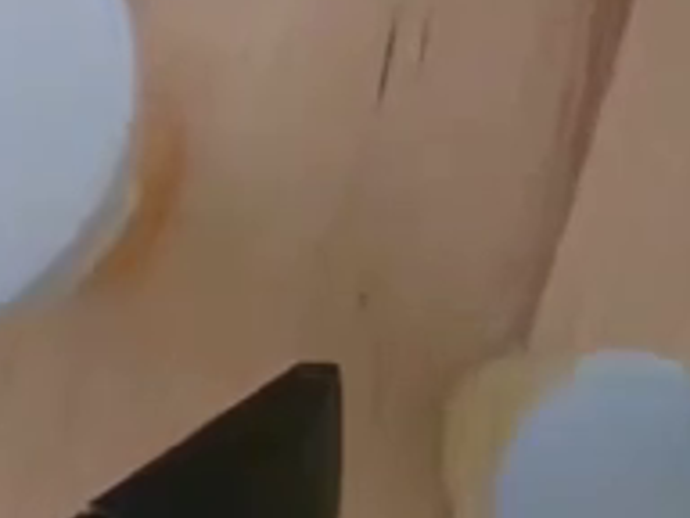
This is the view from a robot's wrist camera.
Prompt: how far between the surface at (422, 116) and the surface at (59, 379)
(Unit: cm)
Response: 6.1 cm

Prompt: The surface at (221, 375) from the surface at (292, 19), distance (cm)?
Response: 5.1 cm

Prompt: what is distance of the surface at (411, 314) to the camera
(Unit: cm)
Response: 16.5 cm

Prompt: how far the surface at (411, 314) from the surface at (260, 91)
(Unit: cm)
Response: 3.8 cm

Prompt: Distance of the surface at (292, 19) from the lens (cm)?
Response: 16.6 cm

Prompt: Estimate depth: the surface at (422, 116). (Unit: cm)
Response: 16.6 cm

